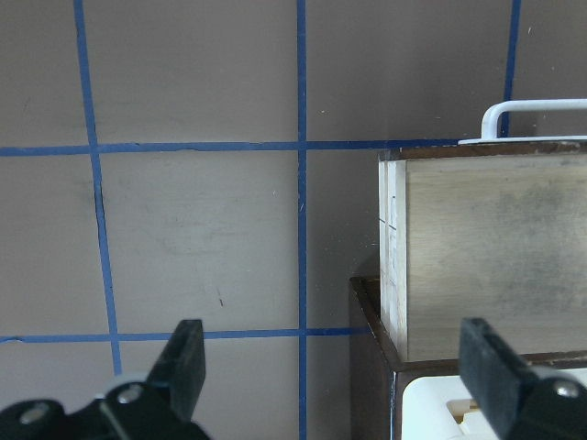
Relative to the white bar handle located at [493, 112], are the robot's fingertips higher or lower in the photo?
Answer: Lower
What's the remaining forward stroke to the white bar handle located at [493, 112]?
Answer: 216 mm
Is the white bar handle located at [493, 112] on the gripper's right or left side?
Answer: Right
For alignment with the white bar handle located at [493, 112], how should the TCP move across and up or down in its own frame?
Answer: 142 mm right, then 84 mm up
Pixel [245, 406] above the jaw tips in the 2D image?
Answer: No
